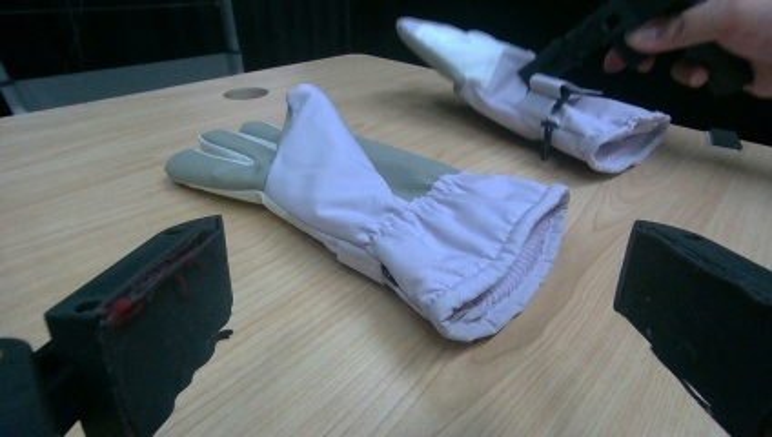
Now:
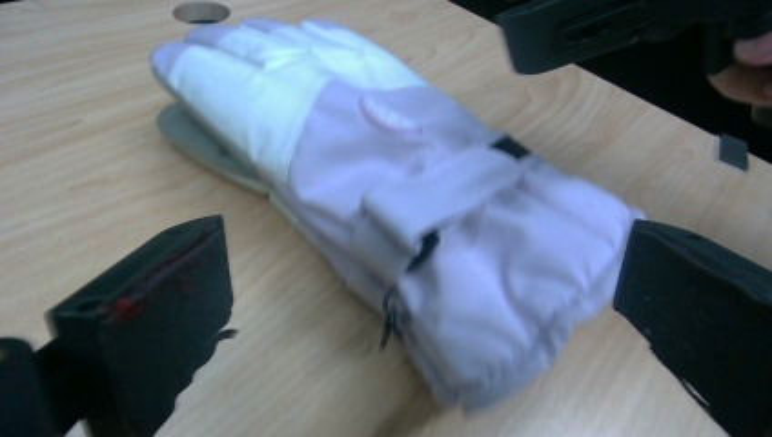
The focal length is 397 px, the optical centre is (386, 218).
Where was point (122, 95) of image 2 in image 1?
[185, 141]
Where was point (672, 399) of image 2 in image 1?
hidden
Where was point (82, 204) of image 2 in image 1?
[155, 203]
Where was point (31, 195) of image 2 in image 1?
[115, 200]
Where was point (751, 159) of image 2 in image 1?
[743, 143]
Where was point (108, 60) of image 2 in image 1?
[174, 124]
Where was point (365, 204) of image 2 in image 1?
moved
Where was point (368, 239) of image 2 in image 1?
moved
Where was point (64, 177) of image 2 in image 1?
[140, 189]
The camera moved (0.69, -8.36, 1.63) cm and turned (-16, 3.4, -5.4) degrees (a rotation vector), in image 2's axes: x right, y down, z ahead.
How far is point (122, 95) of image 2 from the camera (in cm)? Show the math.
In image 1: (185, 141)
Lens distortion: small
With the camera's turn undone = (185, 141) rotated by (16, -3.4, 5.4) degrees = (145, -13)
Parallax in y = -13 − 95 = -108 px
Pixels from centre = -13 − 218 = -231 px
Depth = (focal length × move down − pixels from centre × move ahead) ÷ parallax = (397 × (-8.36) − (-231) × 1.63) ÷ (-108) = (-3318.92 − (-376.53)) ÷ (-108) = -2942.39 ÷ (-108) = 27.2 cm
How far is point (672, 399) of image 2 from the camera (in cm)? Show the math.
In image 1: hidden, so can't triangulate
Estimated depth ≈ 18.1 cm
